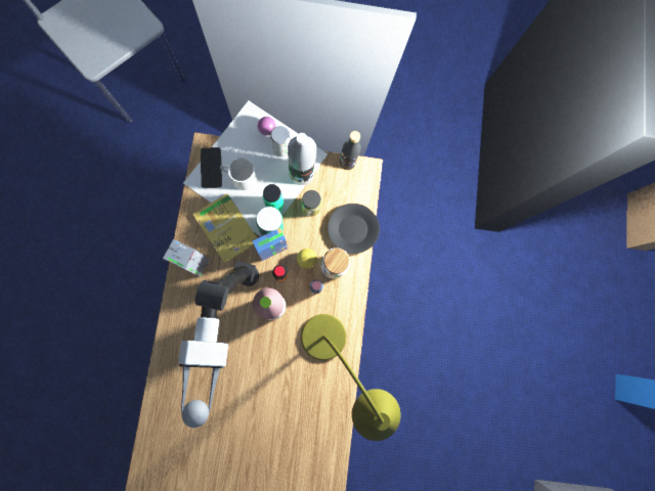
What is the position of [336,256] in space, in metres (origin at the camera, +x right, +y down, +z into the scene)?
(0.027, 0.034, 1.411)

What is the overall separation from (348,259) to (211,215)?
500 mm

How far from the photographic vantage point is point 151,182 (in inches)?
96.23

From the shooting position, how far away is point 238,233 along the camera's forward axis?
4.994 feet

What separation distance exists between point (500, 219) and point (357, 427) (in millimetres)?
1505

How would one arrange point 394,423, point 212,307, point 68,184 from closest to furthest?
1. point 212,307
2. point 394,423
3. point 68,184

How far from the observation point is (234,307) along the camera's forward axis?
1.494 meters

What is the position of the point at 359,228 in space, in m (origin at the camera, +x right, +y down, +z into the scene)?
(0.113, -0.059, 1.563)

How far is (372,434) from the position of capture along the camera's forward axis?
43.47 inches

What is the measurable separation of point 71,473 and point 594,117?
2.729 meters

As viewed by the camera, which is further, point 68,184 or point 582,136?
point 68,184

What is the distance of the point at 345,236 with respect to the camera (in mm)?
1555

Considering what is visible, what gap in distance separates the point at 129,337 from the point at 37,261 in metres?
0.633

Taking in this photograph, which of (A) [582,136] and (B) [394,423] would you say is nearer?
(B) [394,423]

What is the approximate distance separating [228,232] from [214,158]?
27.5 cm

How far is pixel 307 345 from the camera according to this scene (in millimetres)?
1470

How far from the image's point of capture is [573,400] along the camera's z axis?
2.377 meters

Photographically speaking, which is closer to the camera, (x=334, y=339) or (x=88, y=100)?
(x=334, y=339)

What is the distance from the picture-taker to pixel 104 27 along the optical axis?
2.091 metres

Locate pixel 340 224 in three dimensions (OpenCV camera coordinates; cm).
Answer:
(4.5, -7.3, 156.1)

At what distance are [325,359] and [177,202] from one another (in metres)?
1.403

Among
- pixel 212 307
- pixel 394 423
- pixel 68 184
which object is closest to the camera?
pixel 212 307

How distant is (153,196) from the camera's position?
2431 mm
